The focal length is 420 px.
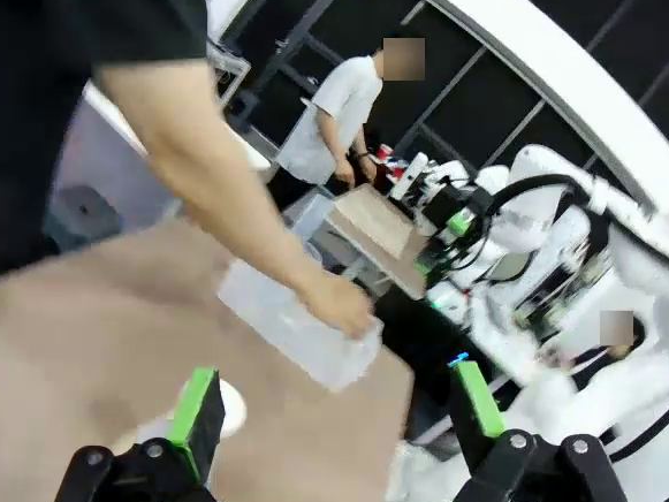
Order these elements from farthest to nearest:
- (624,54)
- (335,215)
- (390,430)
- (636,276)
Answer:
(624,54)
(335,215)
(390,430)
(636,276)

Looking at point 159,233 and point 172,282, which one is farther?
point 159,233

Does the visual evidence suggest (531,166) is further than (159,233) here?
No

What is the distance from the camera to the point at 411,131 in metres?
4.582

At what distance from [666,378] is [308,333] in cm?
66.7

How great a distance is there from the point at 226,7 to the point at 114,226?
15.677 feet

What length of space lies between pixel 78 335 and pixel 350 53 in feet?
16.122

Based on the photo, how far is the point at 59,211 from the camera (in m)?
1.190

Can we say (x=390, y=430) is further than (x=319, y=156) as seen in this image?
No

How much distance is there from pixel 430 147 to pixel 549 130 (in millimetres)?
1424

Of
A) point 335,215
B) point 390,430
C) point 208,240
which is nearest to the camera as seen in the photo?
point 390,430

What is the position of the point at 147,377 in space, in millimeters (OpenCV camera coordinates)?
(-235, 158, 473)

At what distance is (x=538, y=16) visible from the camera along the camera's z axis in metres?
3.729

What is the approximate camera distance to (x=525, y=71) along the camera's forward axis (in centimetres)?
397.3

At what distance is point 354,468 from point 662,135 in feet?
16.710

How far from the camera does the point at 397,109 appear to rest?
4.578m

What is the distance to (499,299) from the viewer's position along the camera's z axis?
244.0 centimetres

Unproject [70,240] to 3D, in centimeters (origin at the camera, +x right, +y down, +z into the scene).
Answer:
(-86.5, -4.0, 117.9)

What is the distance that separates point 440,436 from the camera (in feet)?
6.684

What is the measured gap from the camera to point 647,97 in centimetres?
356.2

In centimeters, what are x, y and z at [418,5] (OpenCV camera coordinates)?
(98.8, -292.2, 428.6)

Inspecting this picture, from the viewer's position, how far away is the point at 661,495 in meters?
1.409

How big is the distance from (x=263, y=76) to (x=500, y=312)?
4185 mm
